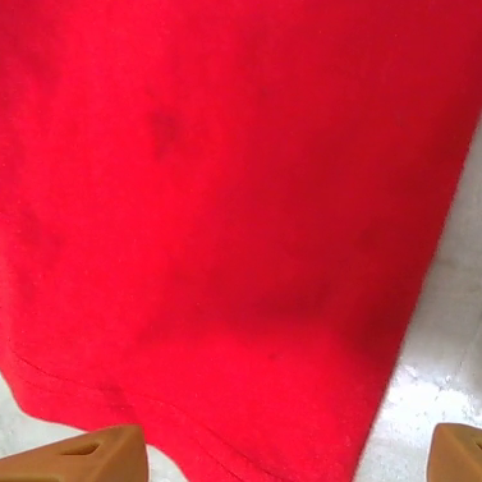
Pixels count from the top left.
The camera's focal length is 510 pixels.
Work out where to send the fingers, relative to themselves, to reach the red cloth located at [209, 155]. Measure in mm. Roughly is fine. Left 19 mm / up 42 mm / forward 51 mm.
